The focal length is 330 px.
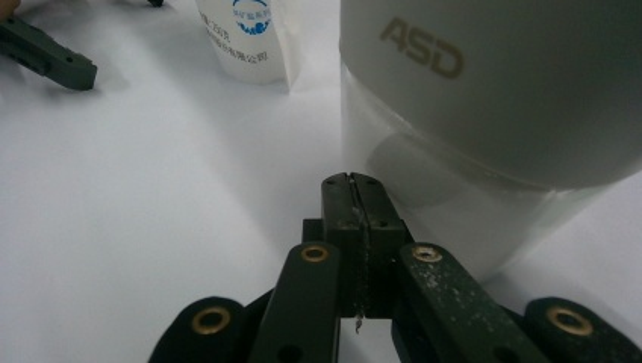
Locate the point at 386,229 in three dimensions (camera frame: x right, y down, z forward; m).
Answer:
(0.015, 0.011, 0.077)

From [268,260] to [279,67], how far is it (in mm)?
102

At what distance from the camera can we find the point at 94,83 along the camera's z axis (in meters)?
0.191

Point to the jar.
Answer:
(491, 114)

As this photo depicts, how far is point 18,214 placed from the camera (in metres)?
0.144

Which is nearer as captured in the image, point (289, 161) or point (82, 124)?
point (289, 161)

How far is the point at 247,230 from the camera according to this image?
0.134 m

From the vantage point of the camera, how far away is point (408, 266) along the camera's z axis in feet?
0.220

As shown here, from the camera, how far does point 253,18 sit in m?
0.146

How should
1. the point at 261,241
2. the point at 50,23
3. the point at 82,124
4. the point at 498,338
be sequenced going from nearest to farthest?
the point at 498,338 < the point at 261,241 < the point at 82,124 < the point at 50,23

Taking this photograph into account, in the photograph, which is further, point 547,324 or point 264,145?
point 264,145

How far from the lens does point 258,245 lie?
13.0 centimetres

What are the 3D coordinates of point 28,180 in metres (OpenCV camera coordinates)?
(-0.138, 0.000, 0.154)

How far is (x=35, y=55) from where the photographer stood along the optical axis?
0.163 m

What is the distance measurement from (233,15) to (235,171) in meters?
0.070

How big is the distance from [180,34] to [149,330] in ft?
0.596

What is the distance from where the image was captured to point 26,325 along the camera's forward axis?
0.388ft

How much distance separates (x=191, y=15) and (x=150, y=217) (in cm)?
15.6
